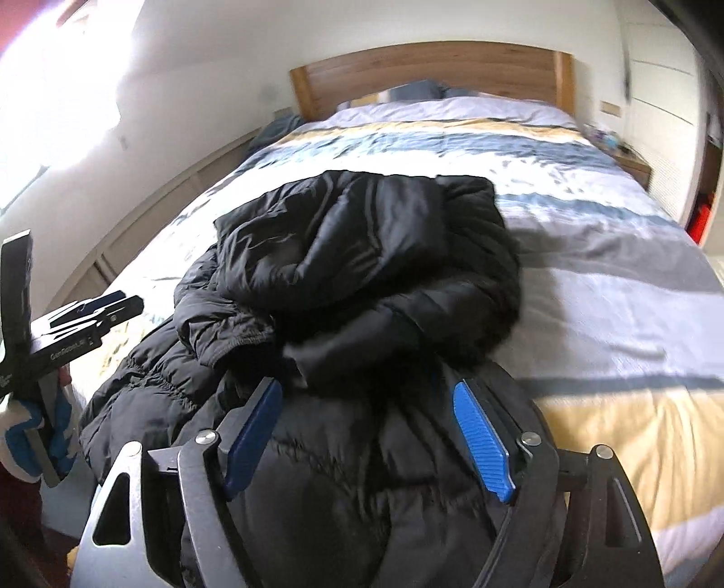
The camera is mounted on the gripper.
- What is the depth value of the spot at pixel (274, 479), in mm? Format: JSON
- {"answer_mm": 170}
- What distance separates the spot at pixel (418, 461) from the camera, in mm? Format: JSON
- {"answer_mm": 185}
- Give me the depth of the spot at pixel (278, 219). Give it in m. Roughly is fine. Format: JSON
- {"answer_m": 0.29}
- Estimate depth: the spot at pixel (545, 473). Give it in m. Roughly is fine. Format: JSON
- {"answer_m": 0.05}
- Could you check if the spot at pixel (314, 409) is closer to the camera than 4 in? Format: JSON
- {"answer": false}
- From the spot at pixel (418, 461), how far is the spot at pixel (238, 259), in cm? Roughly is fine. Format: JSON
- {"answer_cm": 24}
